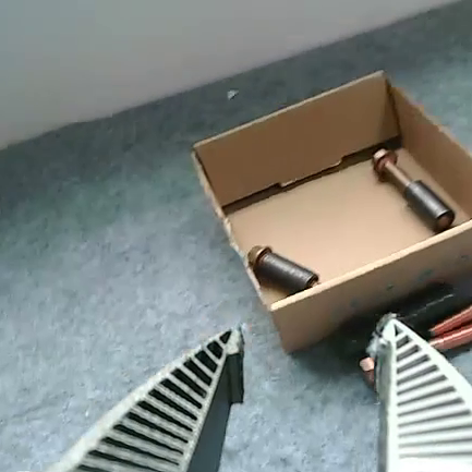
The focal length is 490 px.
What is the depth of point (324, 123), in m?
0.354
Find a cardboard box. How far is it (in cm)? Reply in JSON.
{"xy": [289, 182], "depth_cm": 36.8}
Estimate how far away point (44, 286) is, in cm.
36.0
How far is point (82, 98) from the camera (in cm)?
46.6
